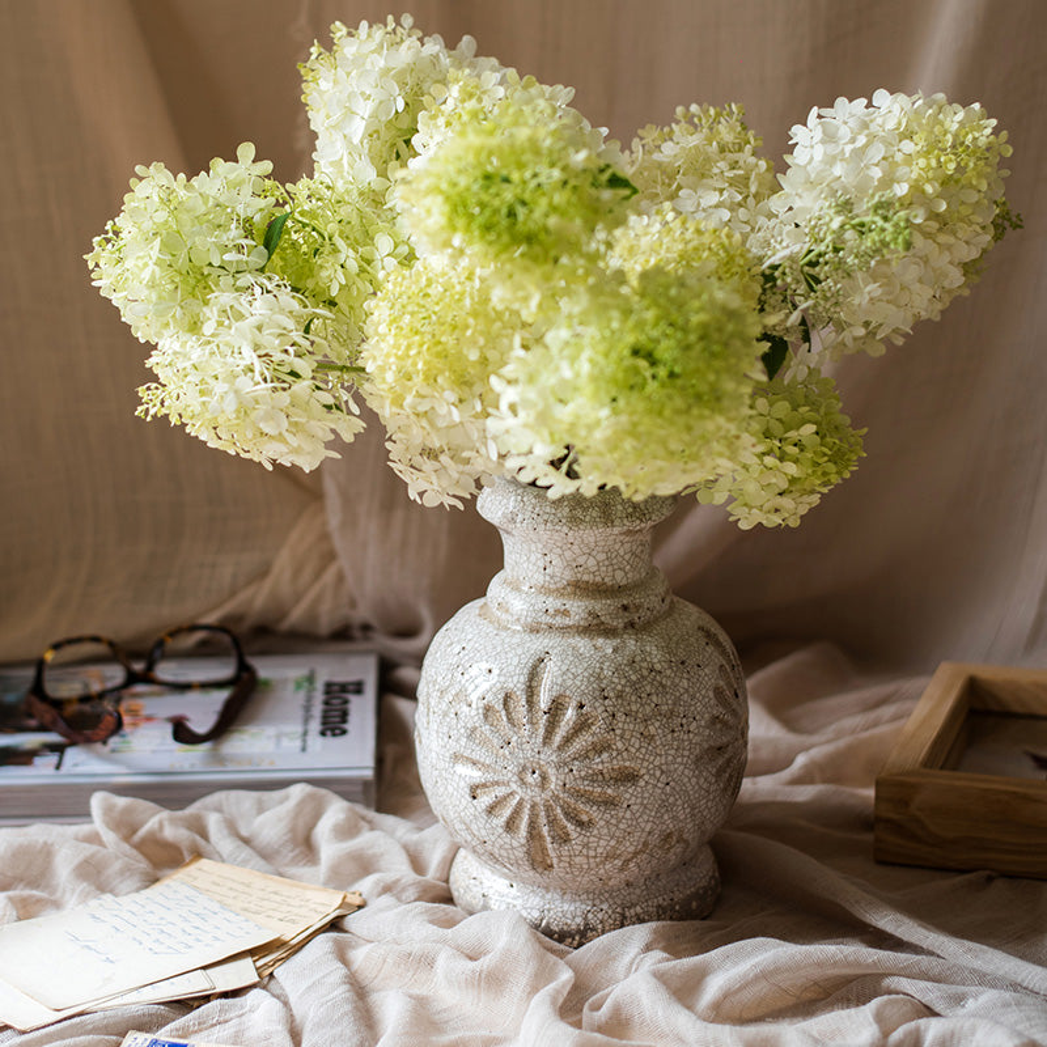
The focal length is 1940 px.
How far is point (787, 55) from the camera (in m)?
1.269
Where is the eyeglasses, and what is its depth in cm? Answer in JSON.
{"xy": [110, 672], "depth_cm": 134.9}
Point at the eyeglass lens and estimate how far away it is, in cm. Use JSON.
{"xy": [83, 670], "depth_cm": 134.8}
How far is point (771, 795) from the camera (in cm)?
115.6
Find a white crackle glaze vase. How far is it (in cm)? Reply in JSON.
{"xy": [580, 724], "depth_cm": 95.7}
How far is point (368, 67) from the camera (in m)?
0.910
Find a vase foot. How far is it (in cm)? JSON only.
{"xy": [589, 907], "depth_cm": 100.6}
